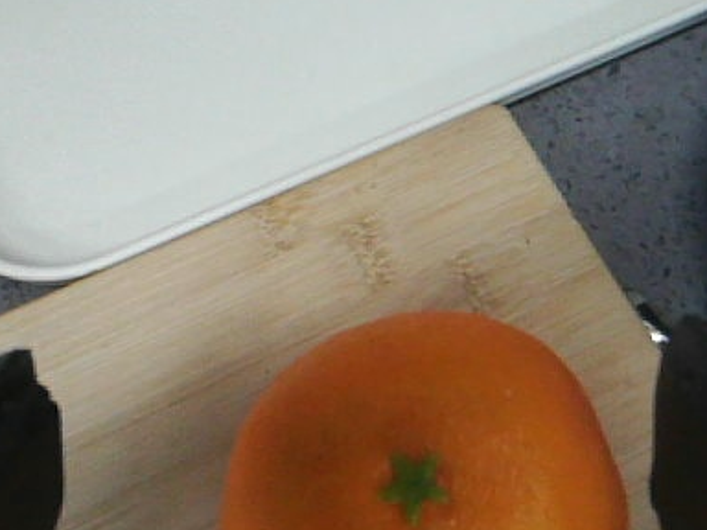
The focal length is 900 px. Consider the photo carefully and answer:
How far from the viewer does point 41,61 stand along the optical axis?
256 mm

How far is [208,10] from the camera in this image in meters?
0.261

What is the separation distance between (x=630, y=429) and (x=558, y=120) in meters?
0.090

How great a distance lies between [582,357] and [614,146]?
0.068 meters

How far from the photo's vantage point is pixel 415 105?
9.54 inches

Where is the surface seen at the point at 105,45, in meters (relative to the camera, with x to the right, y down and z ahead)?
(-0.070, -0.063, 0.258)

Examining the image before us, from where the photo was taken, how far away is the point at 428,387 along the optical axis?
0.153m

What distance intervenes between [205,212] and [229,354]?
3.8cm

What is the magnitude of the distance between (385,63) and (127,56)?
0.073 metres

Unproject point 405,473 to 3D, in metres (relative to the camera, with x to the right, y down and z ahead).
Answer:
(0.008, 0.033, 0.146)

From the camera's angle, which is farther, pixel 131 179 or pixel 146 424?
pixel 131 179

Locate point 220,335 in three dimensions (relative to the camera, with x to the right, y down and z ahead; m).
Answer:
(-0.031, 0.016, 0.212)

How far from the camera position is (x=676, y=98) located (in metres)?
0.249

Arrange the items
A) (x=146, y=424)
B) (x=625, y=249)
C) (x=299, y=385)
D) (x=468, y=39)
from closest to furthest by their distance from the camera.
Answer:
1. (x=299, y=385)
2. (x=146, y=424)
3. (x=625, y=249)
4. (x=468, y=39)

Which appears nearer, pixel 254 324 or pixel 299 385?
pixel 299 385

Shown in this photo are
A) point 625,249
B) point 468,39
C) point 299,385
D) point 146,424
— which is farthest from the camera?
point 468,39

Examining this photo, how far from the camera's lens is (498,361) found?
156 millimetres

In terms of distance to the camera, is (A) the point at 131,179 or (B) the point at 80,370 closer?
(B) the point at 80,370

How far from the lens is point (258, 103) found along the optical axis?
9.79 inches

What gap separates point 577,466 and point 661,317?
0.088m

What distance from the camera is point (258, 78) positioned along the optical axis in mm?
252

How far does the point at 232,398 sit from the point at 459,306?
56mm

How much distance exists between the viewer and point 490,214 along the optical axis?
0.221 meters
